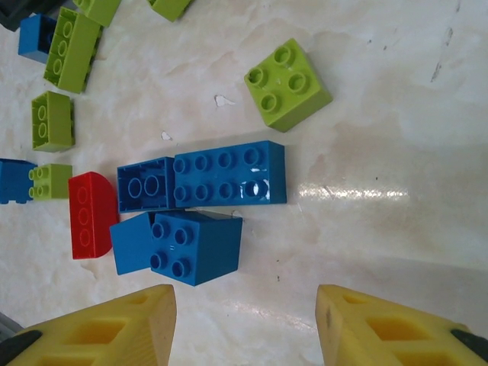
end effector tip to the red lego at (94, 213) distance: 169 mm
gripper approach offset of the lime square lego at (53, 126): 190 mm
required lateral move for the lime square lego at (53, 126): left
Gripper-view vertical move to the square lime brick at (287, 89): up
